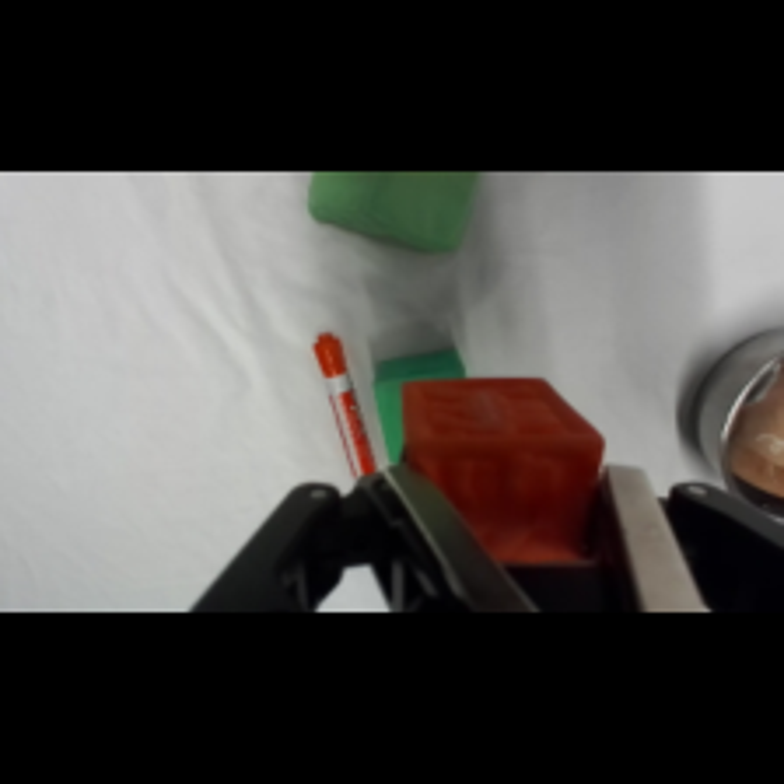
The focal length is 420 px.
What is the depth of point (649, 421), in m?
0.305
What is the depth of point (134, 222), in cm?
27.6
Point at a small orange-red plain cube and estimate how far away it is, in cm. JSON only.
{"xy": [519, 467], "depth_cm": 11.0}
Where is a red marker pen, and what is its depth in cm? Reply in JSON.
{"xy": [330, 355], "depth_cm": 28.7}
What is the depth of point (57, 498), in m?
0.344
